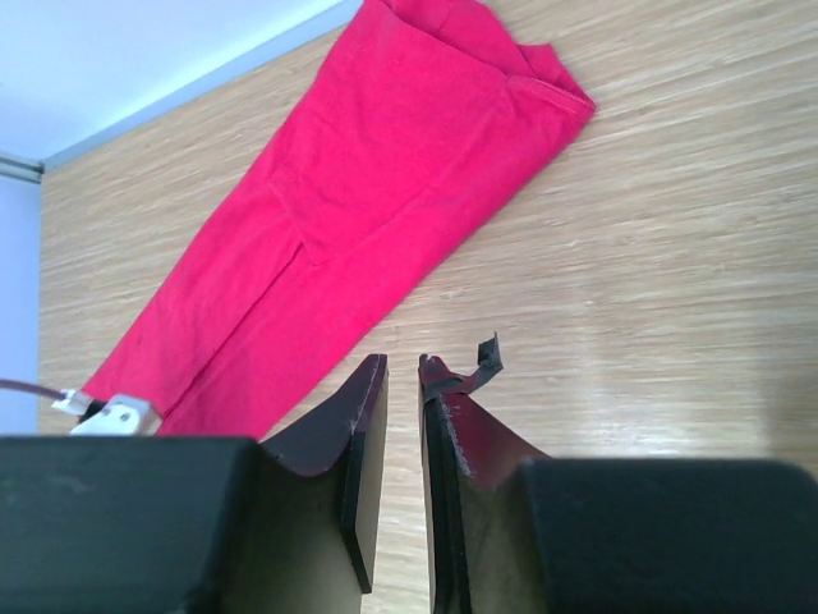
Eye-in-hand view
### The red cloth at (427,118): still ahead of the fingertips after they advance 700 mm in the direction they face?
no

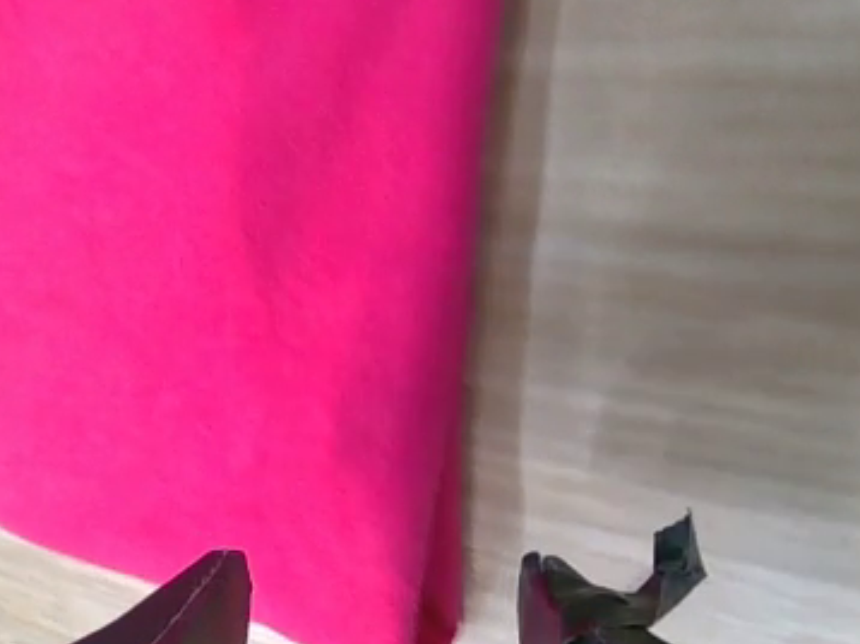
### The red cloth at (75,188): still ahead of the fingertips after they advance 100 mm in the direction they face?
no

